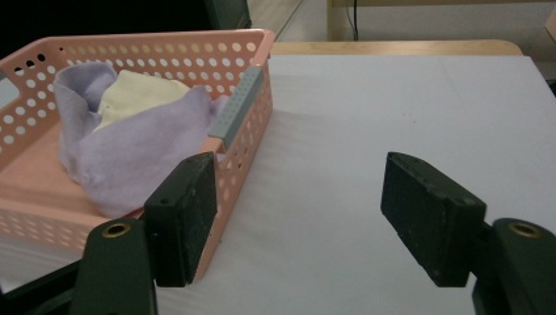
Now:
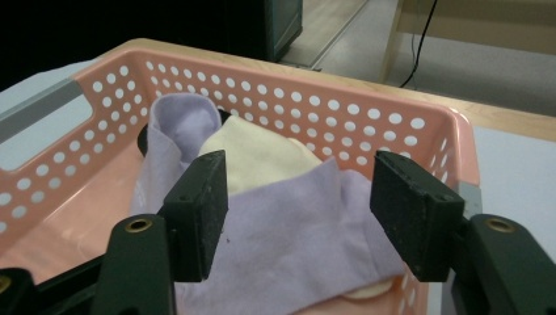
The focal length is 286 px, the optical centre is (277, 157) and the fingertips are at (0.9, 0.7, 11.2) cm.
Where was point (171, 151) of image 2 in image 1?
[74, 99]
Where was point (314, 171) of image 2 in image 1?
[185, 96]
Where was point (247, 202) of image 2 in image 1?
[132, 123]
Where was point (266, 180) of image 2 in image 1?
[150, 108]
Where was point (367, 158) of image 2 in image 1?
[235, 85]
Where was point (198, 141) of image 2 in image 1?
[102, 95]
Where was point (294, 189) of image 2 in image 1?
[169, 109]
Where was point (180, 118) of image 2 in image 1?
[89, 83]
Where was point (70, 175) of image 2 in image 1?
[9, 143]
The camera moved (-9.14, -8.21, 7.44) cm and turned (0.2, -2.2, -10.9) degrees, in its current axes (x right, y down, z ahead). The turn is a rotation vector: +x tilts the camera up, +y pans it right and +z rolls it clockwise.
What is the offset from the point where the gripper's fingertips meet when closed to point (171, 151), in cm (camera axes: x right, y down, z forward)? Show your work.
In image 1: (74, 99)
Lens distortion: small
Corrected for the turn = (74, 99) rotated by (-0.2, 2.2, 10.9) degrees = (104, 66)
Disparity in y = 66 - 151 = -85 px
Pixels from centre = 66 - 157 = -91 px
Depth = (focal length * move down - pixels from centre * move ahead) / disparity = (286 * (-8.21) - (-91) * 7.44) / (-85) = (-2348.06 - (-677.04)) / (-85) = -1671.02 / (-85) = 19.7 cm
Right of the camera = (x - centre x) * depth / focal length = (171 - 277) * 19.7 / 286 = -7.3 cm
Down from the camera = (y - centre y) * depth / focal length = (151 - 157) * 19.7 / 286 = -0.4 cm
From the fingertips = (right, down, depth) - fingertips = (-7.3, -0.4, 19.7) - (0.9, 0.7, 11.2) = (-8.2, -1.1, 8.5) cm
Between the fingers? no
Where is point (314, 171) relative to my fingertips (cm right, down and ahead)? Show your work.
In image 1: (185, 96)
Lens distortion: small
Corrected for the turn = (185, 96) rotated by (-0.2, 2.2, 10.9) degrees = (210, 83)
Disparity in x = 210 - 314 = -104 px
Pixels from centre = 210 - 277 = -67 px
Depth = (focal length * move right - pixels from centre * move ahead) / disparity = (286 * (-9.14) - (-67) * 7.44) / (-104) = (-2614.04 - (-498.48)) / (-104) = -2115.56 / (-104) = 20.3 cm
Right of the camera = (x - centre x) * depth / focal length = (314 - 277) * 20.3 / 286 = 2.6 cm
Down from the camera = (y - centre y) * depth / focal length = (171 - 157) * 20.3 / 286 = 1.0 cm
From the fingertips = (right, down, depth) - fingertips = (2.6, 1.0, 20.3) - (0.9, 0.7, 11.2) = (1.7, 0.3, 9.1) cm
Between the fingers? no
